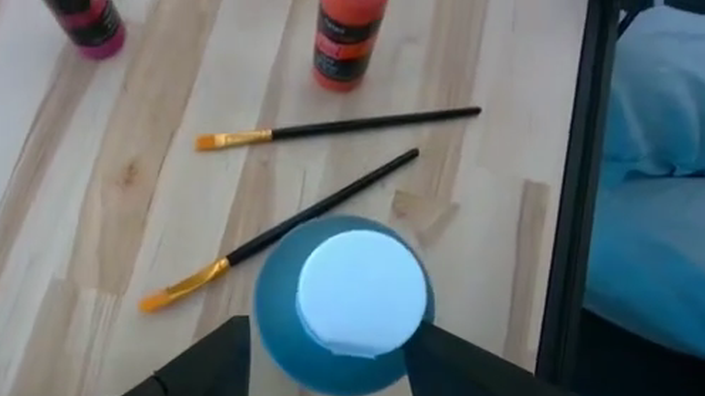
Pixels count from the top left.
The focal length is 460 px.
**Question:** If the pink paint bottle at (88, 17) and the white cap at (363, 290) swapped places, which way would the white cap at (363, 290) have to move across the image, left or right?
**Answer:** left

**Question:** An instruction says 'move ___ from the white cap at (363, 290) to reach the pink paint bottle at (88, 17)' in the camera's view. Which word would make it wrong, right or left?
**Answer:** right

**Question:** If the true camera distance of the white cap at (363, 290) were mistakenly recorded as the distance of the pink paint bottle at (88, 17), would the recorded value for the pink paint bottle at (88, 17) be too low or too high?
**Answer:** too low

